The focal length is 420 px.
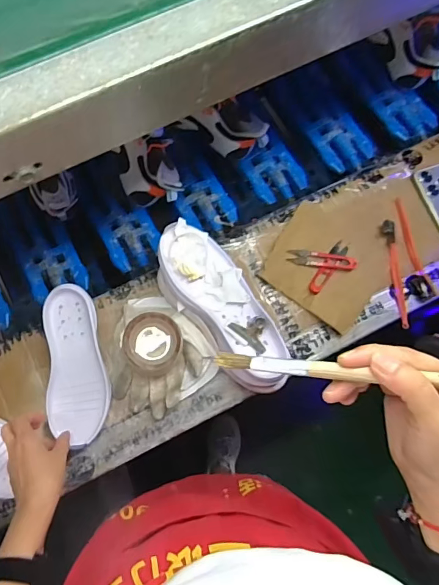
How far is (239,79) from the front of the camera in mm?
372

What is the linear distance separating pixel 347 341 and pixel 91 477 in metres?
0.427

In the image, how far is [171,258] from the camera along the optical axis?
1.885 ft

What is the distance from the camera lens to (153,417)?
1.933 ft

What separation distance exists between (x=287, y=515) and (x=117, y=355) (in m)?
0.302

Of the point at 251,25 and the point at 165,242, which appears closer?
the point at 251,25

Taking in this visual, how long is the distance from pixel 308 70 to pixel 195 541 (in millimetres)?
848

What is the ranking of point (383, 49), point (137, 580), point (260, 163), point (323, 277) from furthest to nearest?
1. point (383, 49)
2. point (260, 163)
3. point (323, 277)
4. point (137, 580)

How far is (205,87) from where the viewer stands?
35.8 centimetres

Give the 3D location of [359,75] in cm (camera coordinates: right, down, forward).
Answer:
(24.4, -39.9, 83.4)

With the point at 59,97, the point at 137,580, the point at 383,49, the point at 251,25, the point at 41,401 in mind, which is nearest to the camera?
the point at 59,97

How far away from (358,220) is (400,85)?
32.0cm

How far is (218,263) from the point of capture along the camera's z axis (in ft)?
1.962

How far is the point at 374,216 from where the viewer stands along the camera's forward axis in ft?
2.377

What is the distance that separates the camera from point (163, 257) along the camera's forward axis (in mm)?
572

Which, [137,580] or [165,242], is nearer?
[137,580]

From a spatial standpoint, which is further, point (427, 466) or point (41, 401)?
point (41, 401)

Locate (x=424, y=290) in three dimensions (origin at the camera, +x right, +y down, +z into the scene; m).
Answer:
(0.304, -0.001, 0.705)

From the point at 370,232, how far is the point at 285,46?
15.91 inches

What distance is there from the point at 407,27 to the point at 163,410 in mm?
779

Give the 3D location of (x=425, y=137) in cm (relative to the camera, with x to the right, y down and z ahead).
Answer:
(35.7, -27.8, 83.3)

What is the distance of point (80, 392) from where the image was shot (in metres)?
0.559

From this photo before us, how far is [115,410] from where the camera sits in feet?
1.907
